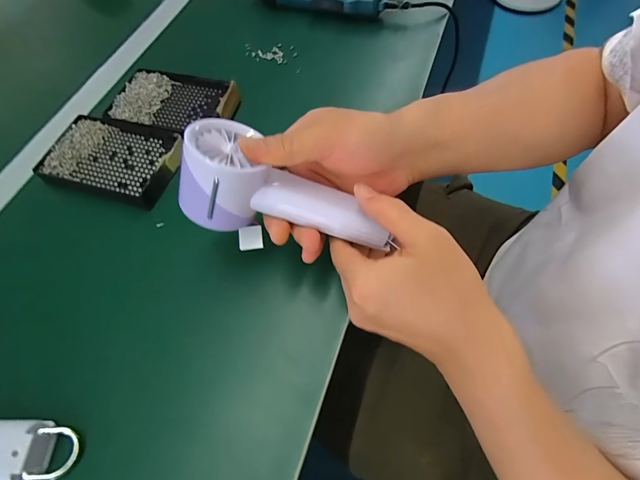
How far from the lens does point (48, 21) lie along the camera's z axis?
125.4 cm

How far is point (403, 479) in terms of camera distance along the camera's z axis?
0.374 metres

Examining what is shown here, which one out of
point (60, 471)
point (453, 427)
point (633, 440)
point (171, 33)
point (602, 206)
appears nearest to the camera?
point (633, 440)

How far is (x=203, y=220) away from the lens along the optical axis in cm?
25.5

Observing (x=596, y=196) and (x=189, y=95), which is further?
(x=189, y=95)

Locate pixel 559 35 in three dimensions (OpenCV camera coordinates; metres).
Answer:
(1.283, -1.098, 1.830)

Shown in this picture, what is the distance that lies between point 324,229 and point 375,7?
1.268 ft

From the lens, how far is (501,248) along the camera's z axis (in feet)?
1.514

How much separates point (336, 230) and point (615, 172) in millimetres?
232

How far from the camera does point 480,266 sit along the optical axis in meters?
0.453

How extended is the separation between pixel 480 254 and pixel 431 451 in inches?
9.81

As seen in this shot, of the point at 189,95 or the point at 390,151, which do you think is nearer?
the point at 390,151

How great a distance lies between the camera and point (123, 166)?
0.374 metres

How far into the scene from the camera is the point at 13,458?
237 mm

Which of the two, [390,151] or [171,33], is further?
[171,33]

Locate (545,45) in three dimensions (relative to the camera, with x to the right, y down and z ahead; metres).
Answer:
(1.186, -1.022, 1.795)

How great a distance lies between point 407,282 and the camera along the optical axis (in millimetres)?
221

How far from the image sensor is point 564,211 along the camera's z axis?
1.145 feet

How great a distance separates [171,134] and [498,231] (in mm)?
441

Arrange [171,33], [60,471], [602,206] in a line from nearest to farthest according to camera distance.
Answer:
1. [60,471]
2. [602,206]
3. [171,33]

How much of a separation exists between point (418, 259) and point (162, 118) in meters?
0.347

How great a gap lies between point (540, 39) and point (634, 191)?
2050 millimetres

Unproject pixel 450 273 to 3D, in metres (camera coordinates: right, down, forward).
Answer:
(0.085, 0.022, 0.223)
